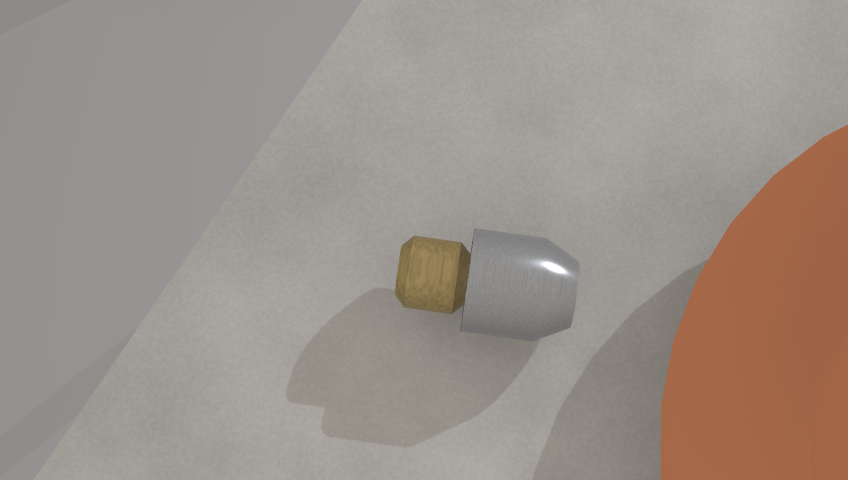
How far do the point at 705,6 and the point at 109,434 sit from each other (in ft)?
0.510

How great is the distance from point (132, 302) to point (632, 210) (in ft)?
1.082

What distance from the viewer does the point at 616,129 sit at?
0.304m

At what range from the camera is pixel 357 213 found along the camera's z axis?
30.0cm

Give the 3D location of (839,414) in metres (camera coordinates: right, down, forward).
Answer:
(0.084, 0.035, 0.289)

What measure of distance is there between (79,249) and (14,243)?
27 mm

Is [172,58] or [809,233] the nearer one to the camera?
[809,233]

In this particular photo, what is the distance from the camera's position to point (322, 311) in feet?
0.971

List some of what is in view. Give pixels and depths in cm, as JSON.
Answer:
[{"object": "plug", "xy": [492, 283], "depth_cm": 27.6}]

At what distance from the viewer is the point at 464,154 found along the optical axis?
0.993ft

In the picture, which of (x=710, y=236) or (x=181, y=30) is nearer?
(x=710, y=236)

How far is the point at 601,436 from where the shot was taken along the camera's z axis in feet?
0.956

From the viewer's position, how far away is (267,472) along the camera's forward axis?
0.290 metres

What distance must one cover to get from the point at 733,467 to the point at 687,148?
0.069 metres

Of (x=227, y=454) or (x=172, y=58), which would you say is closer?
(x=227, y=454)

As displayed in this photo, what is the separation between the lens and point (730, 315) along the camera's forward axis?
280mm

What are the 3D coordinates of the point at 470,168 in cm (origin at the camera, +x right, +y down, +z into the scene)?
(1.0, -1.5, 30.2)

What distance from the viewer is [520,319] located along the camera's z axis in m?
0.278
